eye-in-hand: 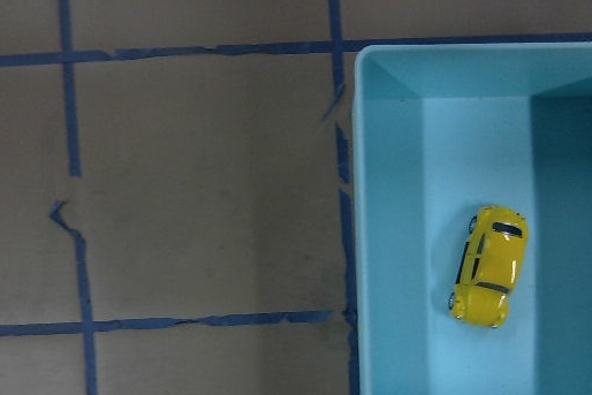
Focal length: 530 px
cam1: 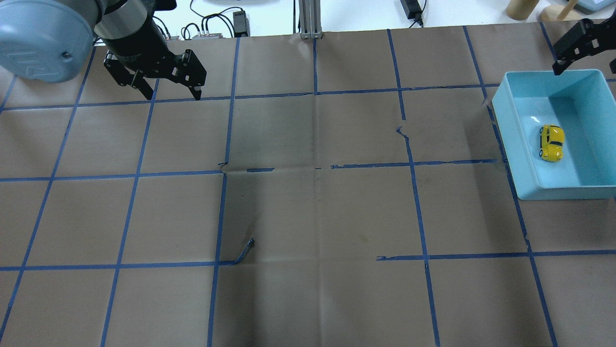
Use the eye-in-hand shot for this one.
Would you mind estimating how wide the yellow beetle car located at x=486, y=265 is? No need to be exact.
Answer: Approximately 0.05 m
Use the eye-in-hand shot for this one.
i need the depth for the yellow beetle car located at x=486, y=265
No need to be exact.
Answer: Approximately 0.44 m
